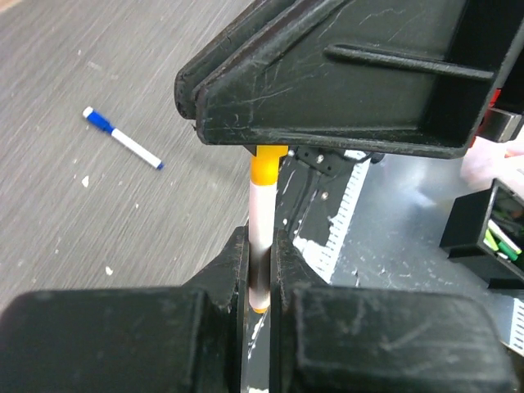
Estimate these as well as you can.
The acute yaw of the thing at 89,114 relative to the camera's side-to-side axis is 33°.
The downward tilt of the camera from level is 66°.
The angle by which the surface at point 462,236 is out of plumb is 6°.
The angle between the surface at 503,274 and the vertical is 2°.
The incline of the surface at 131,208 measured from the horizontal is 0°.
